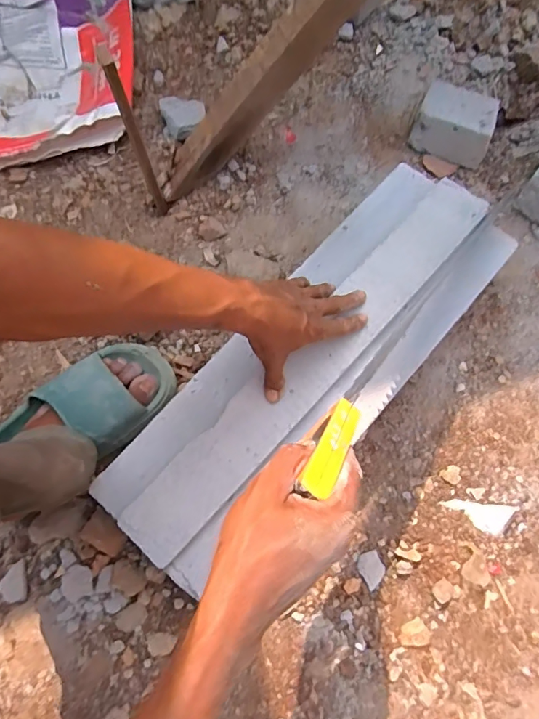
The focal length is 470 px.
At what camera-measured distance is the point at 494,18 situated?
0.834 meters

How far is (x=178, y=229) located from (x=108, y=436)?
13.32 inches

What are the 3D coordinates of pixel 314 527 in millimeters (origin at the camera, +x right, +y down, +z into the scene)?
(28, 105, 295)

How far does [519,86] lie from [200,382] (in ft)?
2.458

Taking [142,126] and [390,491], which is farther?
[142,126]

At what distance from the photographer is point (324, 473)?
1.069 feet

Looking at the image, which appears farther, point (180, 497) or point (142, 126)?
point (142, 126)

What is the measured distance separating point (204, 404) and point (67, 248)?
0.301 meters

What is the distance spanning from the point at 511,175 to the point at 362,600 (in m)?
0.667

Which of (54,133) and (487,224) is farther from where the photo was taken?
(54,133)

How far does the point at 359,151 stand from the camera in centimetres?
76.3

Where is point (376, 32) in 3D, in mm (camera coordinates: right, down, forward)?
(192, -586, 849)

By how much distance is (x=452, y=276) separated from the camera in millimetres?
593

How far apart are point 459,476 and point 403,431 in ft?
0.296

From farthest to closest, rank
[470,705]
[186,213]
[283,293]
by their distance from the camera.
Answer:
[186,213], [470,705], [283,293]

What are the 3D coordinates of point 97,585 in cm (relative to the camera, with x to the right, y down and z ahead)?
(-21.1, 27.7, 58.0)

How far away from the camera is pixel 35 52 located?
82.5cm

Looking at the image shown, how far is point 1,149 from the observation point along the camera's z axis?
29.69 inches

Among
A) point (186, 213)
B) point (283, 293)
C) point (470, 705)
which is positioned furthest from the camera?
point (186, 213)

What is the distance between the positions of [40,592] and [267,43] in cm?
76.2

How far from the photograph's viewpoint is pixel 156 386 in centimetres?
62.9

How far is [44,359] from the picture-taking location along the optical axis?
677 millimetres

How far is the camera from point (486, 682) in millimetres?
565
